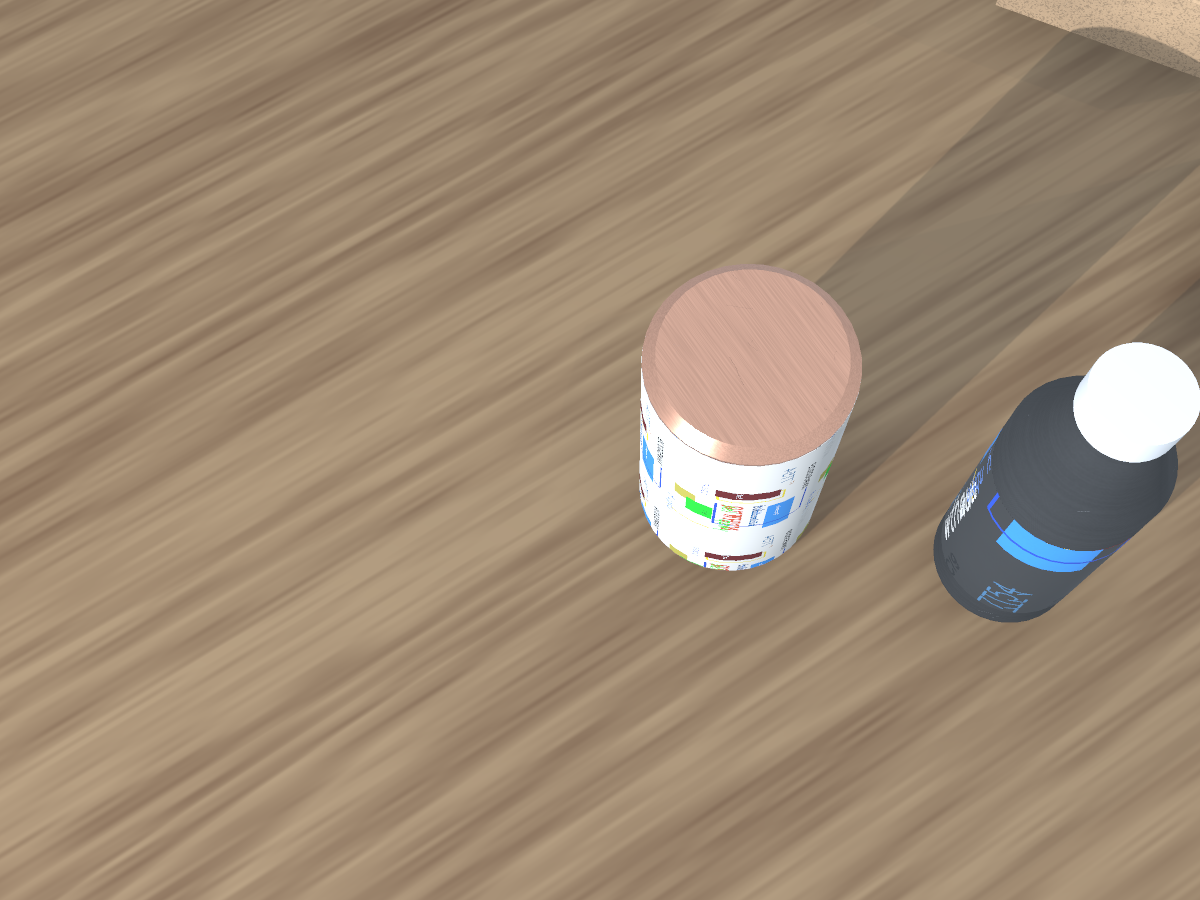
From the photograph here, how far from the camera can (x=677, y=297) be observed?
43.0cm

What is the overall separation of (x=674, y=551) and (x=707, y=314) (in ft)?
0.40

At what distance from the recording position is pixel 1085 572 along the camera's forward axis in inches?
18.03

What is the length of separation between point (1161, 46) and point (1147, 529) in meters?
0.21

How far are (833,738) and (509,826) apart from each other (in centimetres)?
11.8

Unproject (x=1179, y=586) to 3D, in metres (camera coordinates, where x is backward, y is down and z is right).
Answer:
(-0.519, 0.050, 0.212)

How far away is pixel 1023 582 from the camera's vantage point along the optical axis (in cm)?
46.8

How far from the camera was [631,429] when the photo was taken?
1.788 feet

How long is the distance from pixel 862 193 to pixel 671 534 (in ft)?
0.57

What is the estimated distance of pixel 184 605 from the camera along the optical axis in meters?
0.52

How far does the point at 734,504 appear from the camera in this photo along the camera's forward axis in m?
0.45

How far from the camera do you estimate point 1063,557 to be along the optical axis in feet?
1.44

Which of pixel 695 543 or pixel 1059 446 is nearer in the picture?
pixel 1059 446

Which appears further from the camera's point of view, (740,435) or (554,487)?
(554,487)

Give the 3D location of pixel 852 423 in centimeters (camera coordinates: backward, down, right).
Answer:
(-54.4, -1.0, 9.7)

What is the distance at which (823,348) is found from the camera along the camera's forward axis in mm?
422

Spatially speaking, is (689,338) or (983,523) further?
(983,523)

